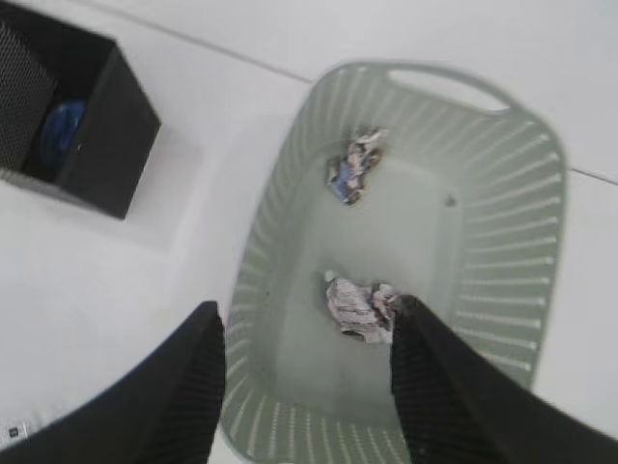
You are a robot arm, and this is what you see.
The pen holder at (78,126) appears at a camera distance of 21.3 cm.
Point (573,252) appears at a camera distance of 34.3 cm.
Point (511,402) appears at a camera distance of 7.4 cm.
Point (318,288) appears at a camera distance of 31.9 cm.
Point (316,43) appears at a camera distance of 34.8 cm.
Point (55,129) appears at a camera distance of 30.0 cm.
